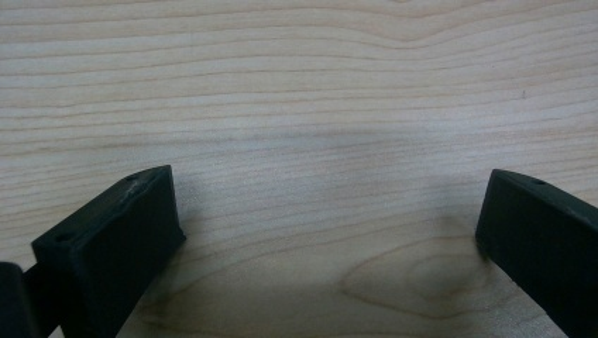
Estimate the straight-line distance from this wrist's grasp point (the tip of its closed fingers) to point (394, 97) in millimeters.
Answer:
44

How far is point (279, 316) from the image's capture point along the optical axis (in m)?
0.086

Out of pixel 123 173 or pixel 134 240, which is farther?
pixel 123 173

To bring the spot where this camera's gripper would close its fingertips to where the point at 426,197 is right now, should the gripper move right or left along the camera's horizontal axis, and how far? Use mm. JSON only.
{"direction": "right", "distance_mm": 33}

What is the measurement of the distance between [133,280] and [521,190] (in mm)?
90

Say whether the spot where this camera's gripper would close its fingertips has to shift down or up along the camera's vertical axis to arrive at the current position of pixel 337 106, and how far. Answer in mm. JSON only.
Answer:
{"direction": "up", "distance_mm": 31}

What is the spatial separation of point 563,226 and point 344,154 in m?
0.062

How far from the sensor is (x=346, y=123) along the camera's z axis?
0.370 ft

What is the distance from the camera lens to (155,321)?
0.086m

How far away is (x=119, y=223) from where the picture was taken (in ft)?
0.203

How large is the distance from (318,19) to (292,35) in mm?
15

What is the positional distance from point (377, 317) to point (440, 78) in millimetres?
93

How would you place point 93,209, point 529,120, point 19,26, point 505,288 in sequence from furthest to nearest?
point 19,26 > point 529,120 > point 505,288 > point 93,209

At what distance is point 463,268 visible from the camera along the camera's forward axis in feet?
0.301

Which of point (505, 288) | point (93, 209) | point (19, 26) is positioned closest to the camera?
point (93, 209)

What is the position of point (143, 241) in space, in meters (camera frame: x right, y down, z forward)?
(-0.035, 0.016, 0.069)

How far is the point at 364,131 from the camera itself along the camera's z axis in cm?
11.2

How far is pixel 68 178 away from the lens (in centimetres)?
10.4

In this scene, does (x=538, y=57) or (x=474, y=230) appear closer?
(x=474, y=230)

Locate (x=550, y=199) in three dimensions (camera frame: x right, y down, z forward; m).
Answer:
(0.054, 0.006, 0.066)

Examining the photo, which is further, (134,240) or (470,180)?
(470,180)

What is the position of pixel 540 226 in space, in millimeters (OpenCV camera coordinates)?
(53, 12, 66)

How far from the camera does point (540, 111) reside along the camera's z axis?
11.5cm

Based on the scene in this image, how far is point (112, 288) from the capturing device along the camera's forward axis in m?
0.060

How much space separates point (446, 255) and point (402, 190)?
0.024 meters

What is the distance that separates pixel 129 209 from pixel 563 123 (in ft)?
0.476

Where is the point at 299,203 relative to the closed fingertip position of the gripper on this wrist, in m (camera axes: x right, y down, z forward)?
(-0.009, 0.004, -0.013)
